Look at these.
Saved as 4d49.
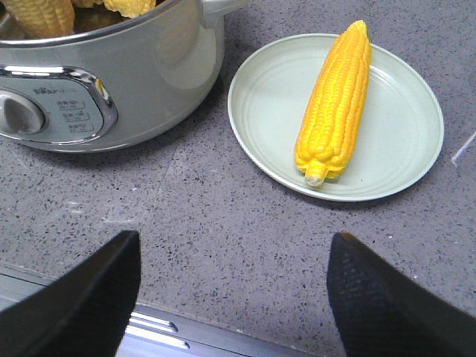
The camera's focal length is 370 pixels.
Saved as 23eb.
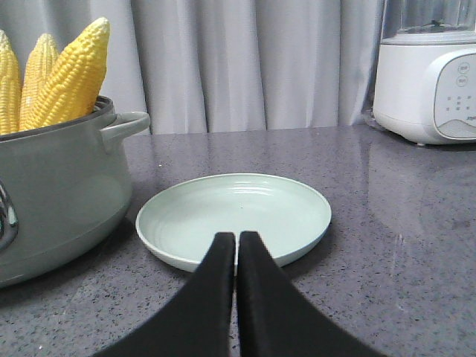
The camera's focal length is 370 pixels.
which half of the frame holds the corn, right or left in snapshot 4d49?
Right.
